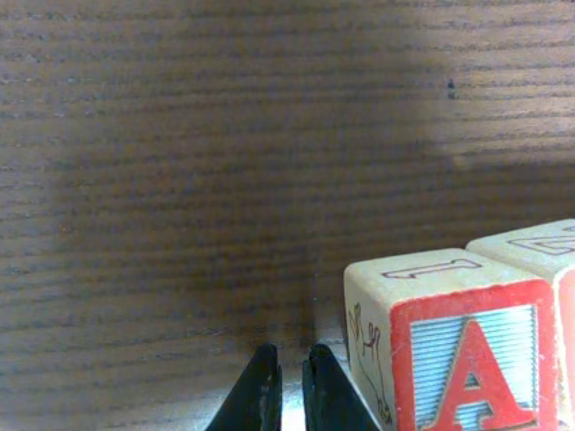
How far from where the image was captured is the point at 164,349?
9.6 cm

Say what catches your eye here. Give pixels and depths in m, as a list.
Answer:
- cube (469,369): 0.071 m

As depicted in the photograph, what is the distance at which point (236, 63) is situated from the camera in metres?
0.093

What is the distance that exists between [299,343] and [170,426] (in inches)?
1.35

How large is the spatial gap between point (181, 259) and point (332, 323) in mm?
37

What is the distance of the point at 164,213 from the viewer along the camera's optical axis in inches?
3.69

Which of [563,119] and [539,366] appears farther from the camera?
[563,119]

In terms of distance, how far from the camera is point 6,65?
0.284 ft

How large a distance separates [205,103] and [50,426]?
0.077 m

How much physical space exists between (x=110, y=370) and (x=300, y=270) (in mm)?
47

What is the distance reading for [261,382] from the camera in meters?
0.078

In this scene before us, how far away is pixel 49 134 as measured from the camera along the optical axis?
8.9 cm

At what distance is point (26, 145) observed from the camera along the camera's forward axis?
8.9 cm

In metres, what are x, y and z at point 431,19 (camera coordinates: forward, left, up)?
(0.097, -0.032, 0.044)

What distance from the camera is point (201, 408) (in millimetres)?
99

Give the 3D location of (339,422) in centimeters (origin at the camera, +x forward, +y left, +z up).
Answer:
(6.5, -0.8, -3.1)

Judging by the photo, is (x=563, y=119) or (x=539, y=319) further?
(x=563, y=119)
